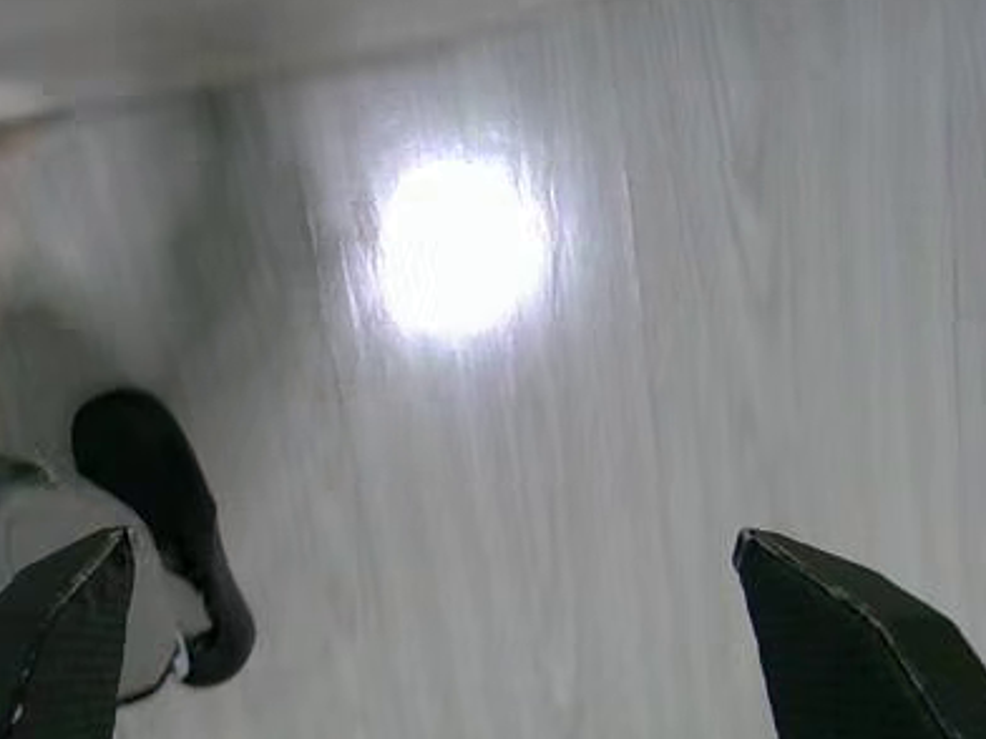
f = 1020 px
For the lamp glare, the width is 10.1cm.
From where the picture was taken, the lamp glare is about 58.9cm away.
